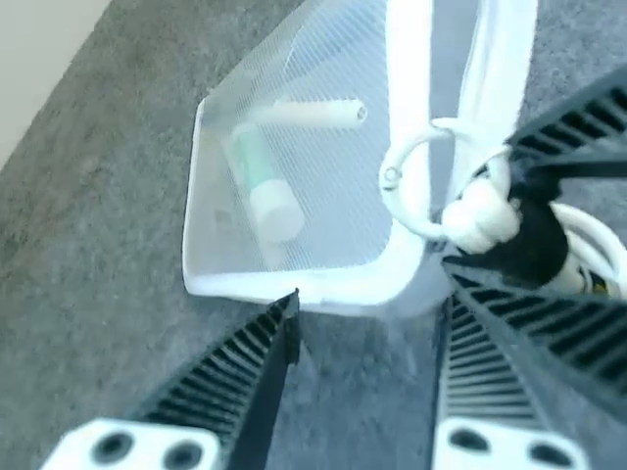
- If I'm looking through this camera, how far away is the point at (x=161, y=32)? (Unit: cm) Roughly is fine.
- about 33 centimeters
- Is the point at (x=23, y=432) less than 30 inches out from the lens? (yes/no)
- yes
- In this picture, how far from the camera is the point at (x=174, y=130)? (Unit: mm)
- about 307 millimeters
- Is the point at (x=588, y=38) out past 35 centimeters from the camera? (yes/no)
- no
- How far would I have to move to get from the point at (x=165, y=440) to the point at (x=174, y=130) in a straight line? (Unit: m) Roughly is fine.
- about 0.26 meters
